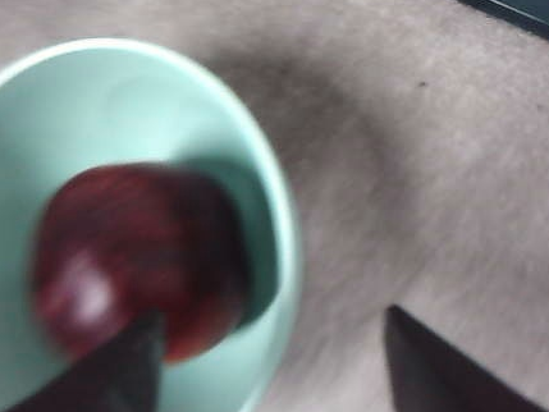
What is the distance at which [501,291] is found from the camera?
6.65 inches

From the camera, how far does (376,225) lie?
0.182m

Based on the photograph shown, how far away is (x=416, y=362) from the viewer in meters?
0.099

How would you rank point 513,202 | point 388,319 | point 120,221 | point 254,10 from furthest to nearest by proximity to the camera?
point 254,10, point 513,202, point 120,221, point 388,319

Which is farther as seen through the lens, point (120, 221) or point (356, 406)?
point (356, 406)

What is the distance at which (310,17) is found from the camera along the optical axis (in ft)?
0.640

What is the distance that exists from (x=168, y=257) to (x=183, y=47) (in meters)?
0.094

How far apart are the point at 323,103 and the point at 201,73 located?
2.24 inches

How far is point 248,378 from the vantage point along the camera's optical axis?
6.32 inches

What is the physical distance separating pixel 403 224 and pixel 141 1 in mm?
129

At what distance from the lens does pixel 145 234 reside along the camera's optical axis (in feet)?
0.485

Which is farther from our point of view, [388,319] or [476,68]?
[476,68]

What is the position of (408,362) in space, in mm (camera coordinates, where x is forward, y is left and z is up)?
(103, -24, -28)

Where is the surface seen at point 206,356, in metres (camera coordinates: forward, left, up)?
(0.187, 0.022, -0.048)

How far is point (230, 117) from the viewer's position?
0.143 m

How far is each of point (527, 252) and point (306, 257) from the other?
0.216ft

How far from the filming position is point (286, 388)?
0.612 feet

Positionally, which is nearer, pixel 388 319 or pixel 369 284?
pixel 388 319

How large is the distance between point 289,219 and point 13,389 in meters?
0.106

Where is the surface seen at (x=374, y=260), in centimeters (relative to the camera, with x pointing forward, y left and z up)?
(18.1, -3.1, -1.7)

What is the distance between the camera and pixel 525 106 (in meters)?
0.171

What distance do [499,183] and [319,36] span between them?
0.248 feet

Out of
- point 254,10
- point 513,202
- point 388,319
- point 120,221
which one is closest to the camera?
point 388,319
